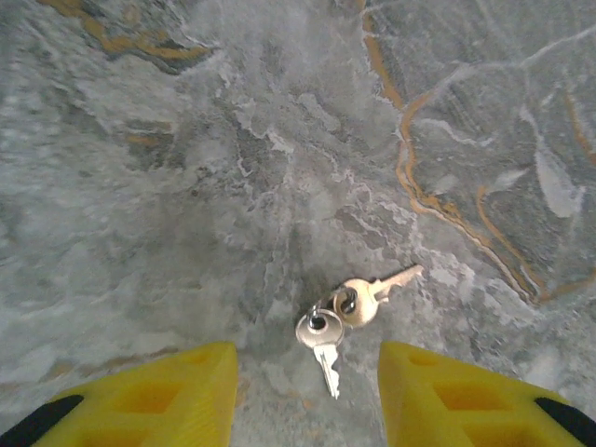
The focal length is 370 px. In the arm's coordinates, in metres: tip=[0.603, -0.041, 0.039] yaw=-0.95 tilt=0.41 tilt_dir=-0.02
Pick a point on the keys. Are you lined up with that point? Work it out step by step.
Keys: at (340, 312)
Where the gripper would land: (295, 338)
Gap right in the image: about 0.014 m
Gap up in the image: about 0.007 m
Image right, in the arm's axes = (cos(yaw), sin(yaw)) = (cos(-0.95), sin(-0.95)) = (0.582, -0.813)
Image up, in the arm's axes = (-sin(yaw), cos(yaw)) = (0.813, 0.582)
Move = gap right * image right + gap up * image up = 0.014 * (0.582, -0.813) + 0.007 * (0.813, 0.582) = (0.014, -0.007) m
New position = tip + move = (0.603, -0.041) + (0.014, -0.007) = (0.617, -0.048) m
Distance to move = sqrt(0.014^2 + (-0.007)^2) = 0.016 m
Lined up (within 0.02 m)? 0.016 < 0.02, so yes
